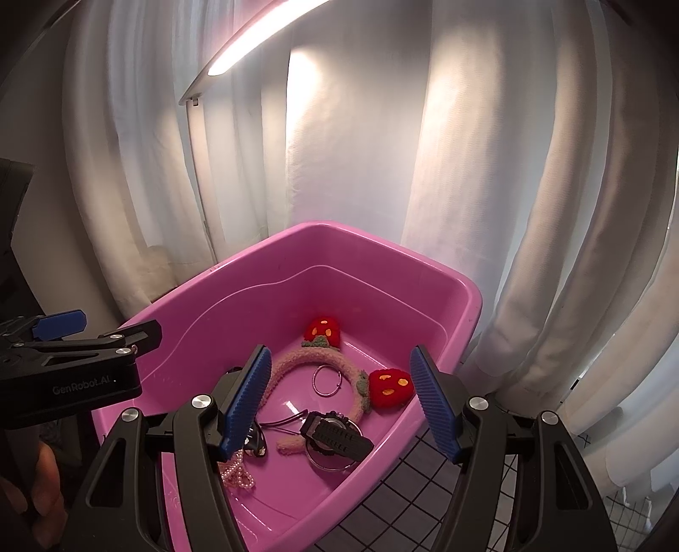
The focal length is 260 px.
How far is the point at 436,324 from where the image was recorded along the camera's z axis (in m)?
0.295

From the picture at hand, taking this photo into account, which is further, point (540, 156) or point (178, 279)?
point (178, 279)

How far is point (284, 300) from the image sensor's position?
0.363 meters

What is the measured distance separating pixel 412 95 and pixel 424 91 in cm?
1.8

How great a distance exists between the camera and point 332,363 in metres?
0.370

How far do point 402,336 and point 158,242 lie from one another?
520mm

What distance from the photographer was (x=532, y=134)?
5.85 inches

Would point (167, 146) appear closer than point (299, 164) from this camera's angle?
No

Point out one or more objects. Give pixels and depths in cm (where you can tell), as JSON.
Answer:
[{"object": "black watch", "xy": [335, 433], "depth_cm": 20.9}, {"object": "fuzzy strawberry headband", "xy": [297, 361], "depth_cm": 37.5}, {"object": "metal ring", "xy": [326, 381]}]

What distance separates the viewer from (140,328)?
118 mm

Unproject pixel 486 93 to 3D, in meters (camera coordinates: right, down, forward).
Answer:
(0.119, -0.160, 0.144)

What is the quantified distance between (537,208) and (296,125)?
0.896 ft

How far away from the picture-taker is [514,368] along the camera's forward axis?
277mm

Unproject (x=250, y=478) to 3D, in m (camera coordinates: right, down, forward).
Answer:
(-0.109, 0.231, 0.243)

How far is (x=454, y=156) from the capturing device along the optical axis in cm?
20.4

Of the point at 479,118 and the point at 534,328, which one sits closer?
the point at 479,118

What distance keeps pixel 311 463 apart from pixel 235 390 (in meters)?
0.262

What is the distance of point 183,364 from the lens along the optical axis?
0.265 metres
